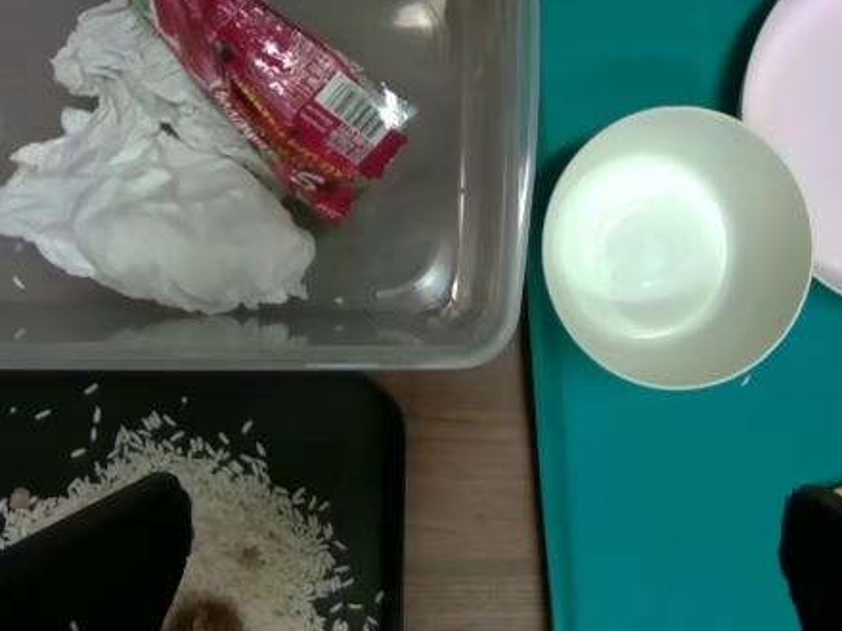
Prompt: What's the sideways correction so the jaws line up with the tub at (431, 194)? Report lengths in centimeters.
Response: 2.7 centimeters left

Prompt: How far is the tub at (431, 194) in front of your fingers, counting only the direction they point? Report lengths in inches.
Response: 8.4 inches

